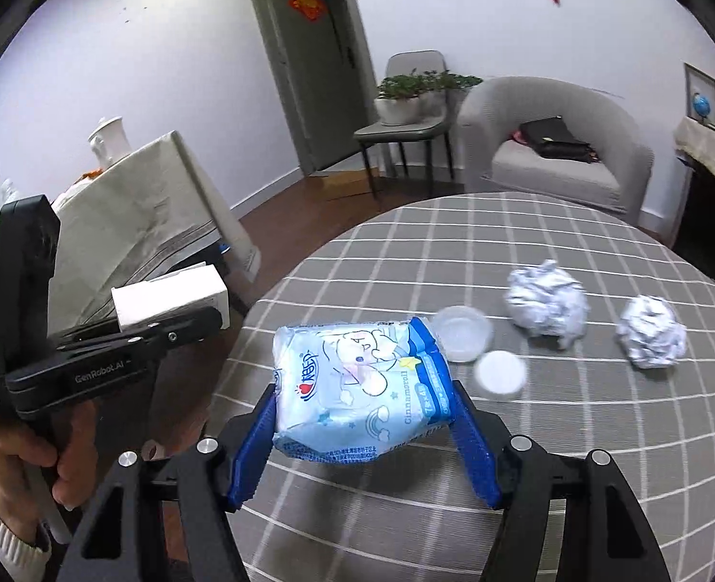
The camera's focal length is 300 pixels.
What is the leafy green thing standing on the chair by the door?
It is a potted plant in a pale pot.
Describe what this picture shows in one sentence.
A gripper holds a light blue packet over a round table with a grey checked cloth, with crumpled paper balls and small round white items on it, in a room with chairs and a plant.
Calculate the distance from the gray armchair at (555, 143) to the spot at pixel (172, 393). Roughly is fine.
67 inches
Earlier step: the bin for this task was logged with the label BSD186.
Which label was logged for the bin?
BSD186
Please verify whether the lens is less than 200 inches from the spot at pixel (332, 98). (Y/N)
Y
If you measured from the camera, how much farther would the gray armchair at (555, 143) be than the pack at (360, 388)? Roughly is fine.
28 inches
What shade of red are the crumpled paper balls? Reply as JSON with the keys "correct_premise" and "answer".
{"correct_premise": false, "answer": "The crumpled paper balls are white, not red."}
